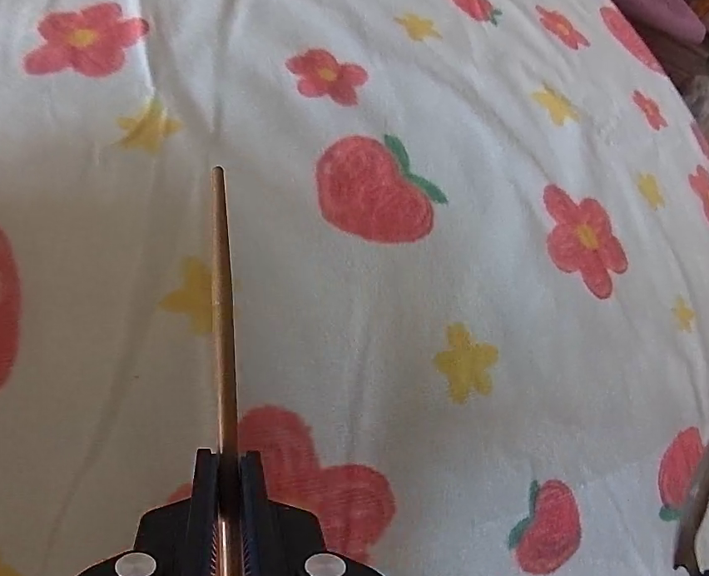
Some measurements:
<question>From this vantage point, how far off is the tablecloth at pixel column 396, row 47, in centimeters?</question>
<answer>Around 23.7 centimetres.</answer>
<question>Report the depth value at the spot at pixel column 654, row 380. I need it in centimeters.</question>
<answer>Around 21.0 centimetres.</answer>
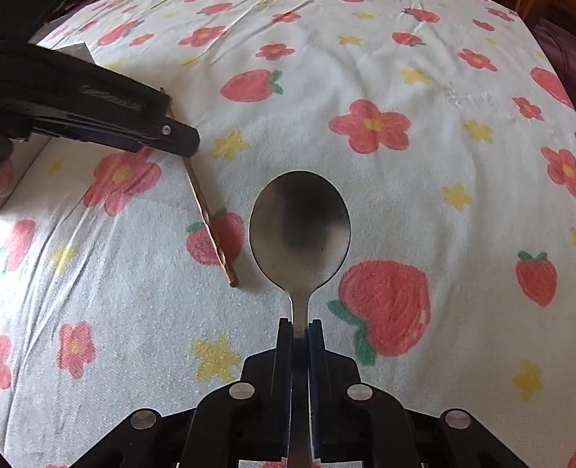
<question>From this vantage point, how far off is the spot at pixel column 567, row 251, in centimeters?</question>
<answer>Around 14.7 centimetres.</answer>
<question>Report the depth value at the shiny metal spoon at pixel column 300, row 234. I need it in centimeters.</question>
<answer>Around 13.2 centimetres.</answer>
